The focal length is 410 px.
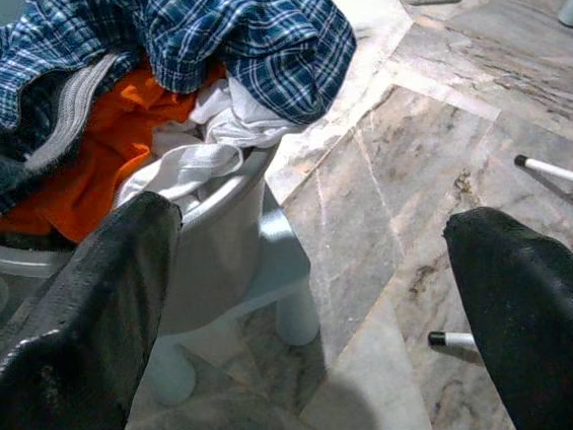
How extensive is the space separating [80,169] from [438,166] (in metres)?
0.949

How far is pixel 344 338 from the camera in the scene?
0.846 metres

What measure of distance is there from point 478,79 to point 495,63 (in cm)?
10.3

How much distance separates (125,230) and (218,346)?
819 mm

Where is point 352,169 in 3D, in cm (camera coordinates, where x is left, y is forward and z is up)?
(-17.2, 106.6, 11.7)

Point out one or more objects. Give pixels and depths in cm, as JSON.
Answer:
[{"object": "orange garment", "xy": [104, 158], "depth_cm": 31.5}]

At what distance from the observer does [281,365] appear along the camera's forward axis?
82.1 centimetres

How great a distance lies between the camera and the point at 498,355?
0.082 metres

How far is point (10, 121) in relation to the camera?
25.7 centimetres

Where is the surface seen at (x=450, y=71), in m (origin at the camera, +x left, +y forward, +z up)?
(-0.506, 1.255, 0.442)

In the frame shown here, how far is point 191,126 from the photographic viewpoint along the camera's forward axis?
37.0 cm

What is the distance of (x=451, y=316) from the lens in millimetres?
867

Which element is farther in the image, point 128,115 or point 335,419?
point 335,419

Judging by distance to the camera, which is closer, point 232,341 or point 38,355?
point 38,355

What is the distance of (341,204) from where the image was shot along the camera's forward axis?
101.1 cm

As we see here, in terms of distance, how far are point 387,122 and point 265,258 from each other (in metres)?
0.686

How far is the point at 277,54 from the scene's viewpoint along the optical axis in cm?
29.2

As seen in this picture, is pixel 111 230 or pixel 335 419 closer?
pixel 111 230
